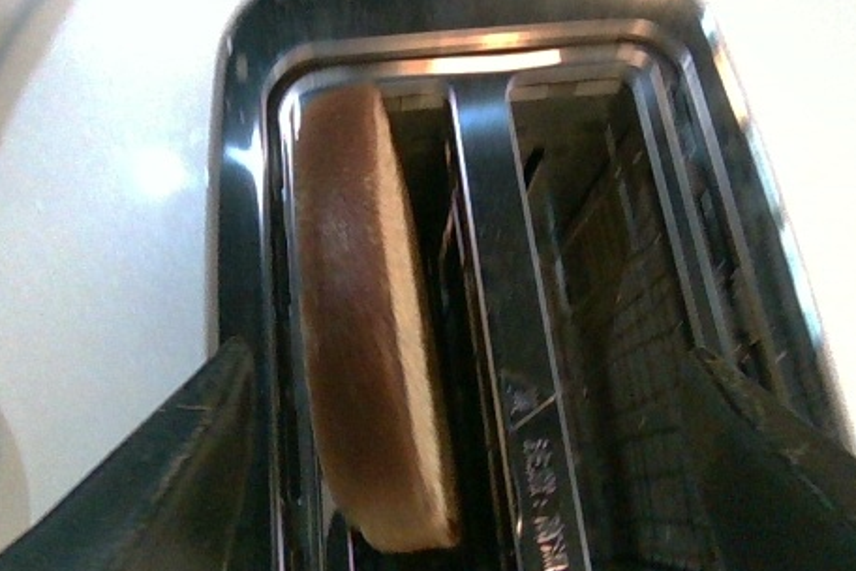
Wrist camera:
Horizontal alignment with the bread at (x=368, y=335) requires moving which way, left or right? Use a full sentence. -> To bring the tool in line with the bread at (x=368, y=335), nudge it left.
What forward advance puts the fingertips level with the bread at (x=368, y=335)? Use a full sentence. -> For the fingertips to be even with the bread at (x=368, y=335), the arm must advance 3 centimetres.
